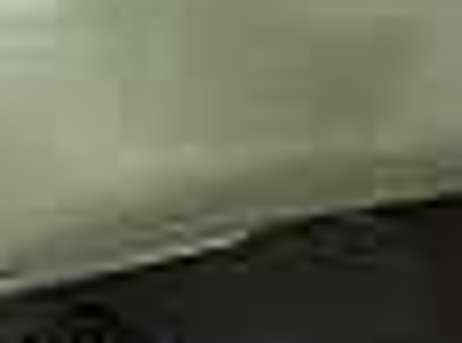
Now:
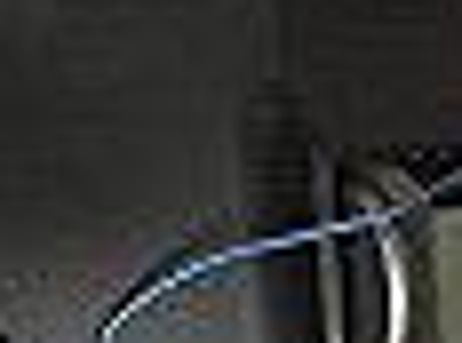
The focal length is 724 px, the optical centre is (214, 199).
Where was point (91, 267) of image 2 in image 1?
out of view
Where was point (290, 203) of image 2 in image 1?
out of view
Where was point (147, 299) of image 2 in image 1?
out of view
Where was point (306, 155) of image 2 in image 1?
out of view
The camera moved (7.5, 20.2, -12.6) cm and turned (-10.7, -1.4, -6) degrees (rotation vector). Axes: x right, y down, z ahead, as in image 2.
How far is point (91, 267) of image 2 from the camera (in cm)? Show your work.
Same point in image 1: out of view, so can't triangulate
Depth by eye ≈ 39.2 cm
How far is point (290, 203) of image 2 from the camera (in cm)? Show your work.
Same point in image 1: out of view, so can't triangulate
Depth by eye ≈ 40.4 cm
